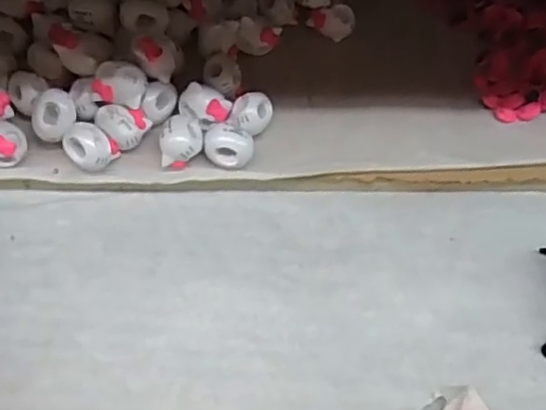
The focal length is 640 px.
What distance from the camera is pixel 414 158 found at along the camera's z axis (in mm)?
347

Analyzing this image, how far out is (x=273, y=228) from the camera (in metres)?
0.34

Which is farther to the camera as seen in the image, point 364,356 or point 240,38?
point 240,38

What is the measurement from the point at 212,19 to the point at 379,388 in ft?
0.72

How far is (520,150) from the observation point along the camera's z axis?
36.6 centimetres

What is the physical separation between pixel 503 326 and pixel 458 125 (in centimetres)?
11.3

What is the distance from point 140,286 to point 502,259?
0.624 feet

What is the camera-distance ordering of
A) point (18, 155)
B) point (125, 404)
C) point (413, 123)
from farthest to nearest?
point (413, 123), point (18, 155), point (125, 404)

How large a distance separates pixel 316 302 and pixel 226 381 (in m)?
0.06

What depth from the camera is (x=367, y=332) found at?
0.32 meters

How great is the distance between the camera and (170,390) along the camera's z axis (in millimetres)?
289

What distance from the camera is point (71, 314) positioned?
0.30 meters

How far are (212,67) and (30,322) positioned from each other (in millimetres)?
161

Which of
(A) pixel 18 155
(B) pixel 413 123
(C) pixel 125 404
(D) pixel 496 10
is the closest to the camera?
(C) pixel 125 404

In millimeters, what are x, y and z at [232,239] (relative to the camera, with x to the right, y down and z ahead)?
(-21, 18, 330)

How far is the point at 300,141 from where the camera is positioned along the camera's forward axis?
1.151ft

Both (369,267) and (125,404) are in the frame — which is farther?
(369,267)

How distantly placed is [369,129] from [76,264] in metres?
0.17

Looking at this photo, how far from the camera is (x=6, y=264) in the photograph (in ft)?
1.00

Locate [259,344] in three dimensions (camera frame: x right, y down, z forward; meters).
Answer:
(-0.007, 0.066, 0.306)

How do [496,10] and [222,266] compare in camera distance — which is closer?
[222,266]

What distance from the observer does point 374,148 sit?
1.149 feet

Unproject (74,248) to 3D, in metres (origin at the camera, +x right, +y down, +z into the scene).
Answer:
(-0.099, 0.022, 0.315)
